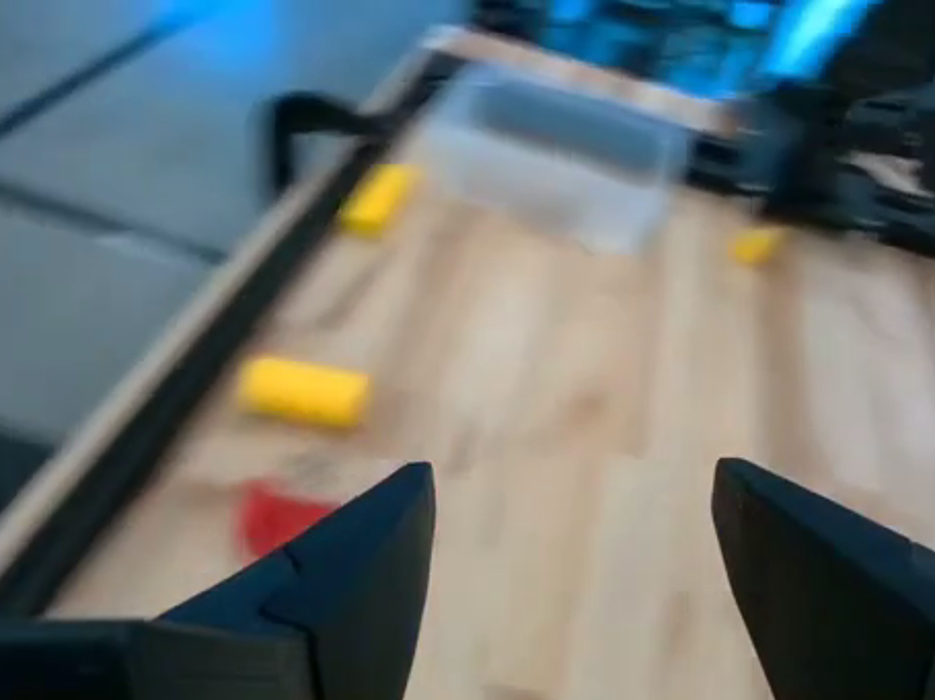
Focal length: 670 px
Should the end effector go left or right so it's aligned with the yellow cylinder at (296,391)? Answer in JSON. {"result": "left"}
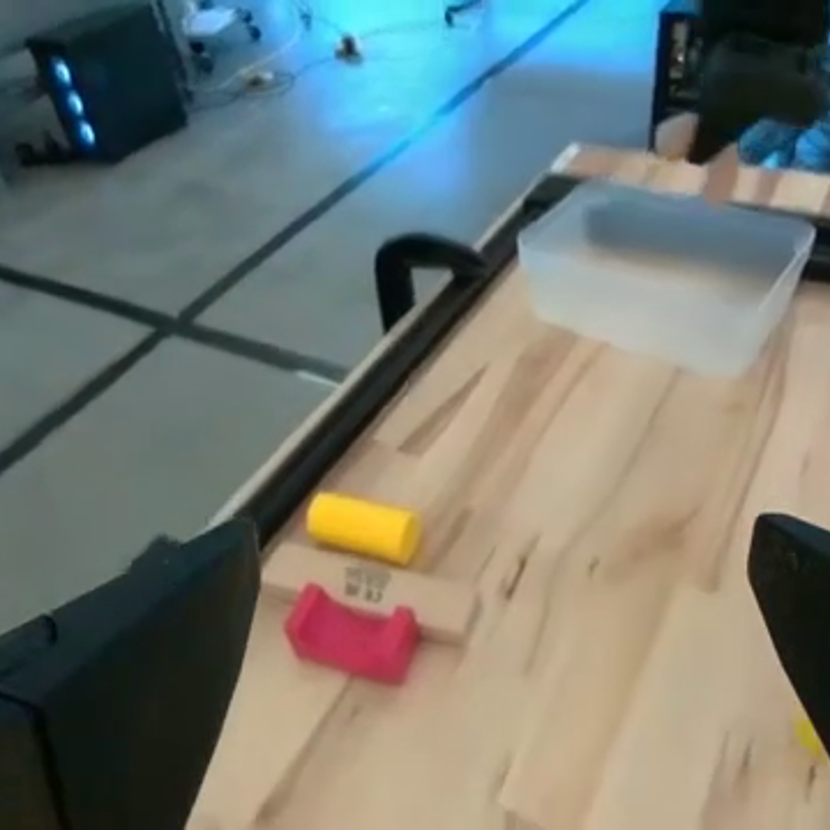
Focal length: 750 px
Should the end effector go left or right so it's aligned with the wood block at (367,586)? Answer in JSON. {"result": "left"}
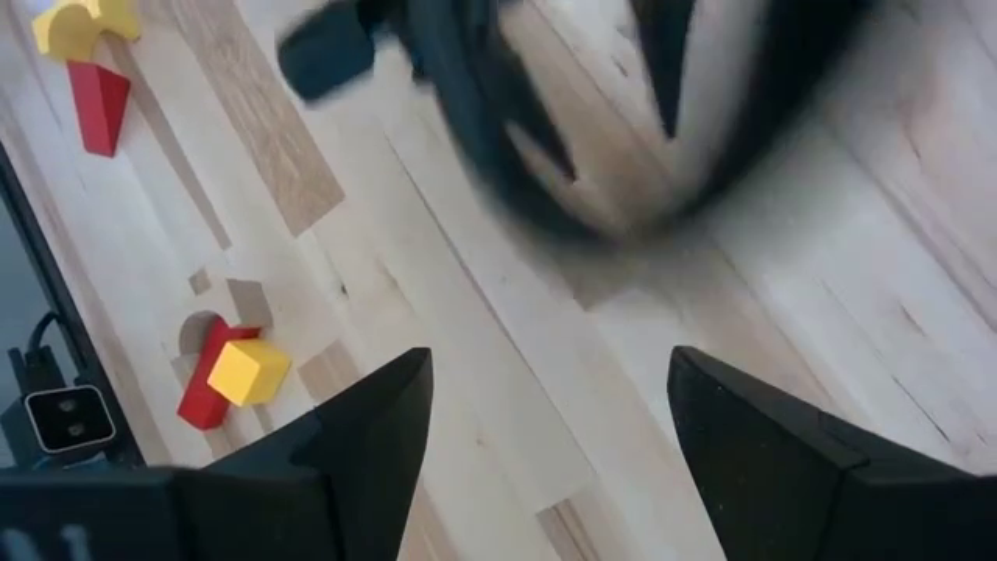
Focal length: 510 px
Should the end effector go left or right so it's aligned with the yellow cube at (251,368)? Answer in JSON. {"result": "left"}
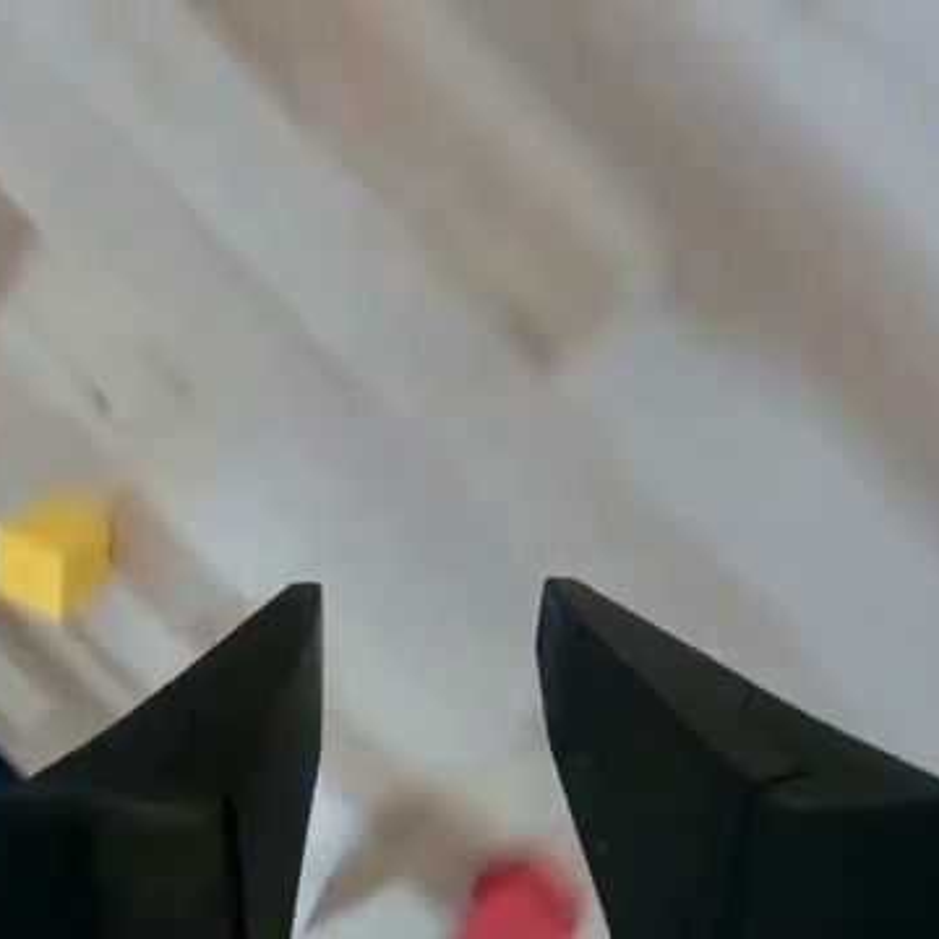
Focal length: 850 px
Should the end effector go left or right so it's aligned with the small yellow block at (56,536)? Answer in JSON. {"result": "left"}
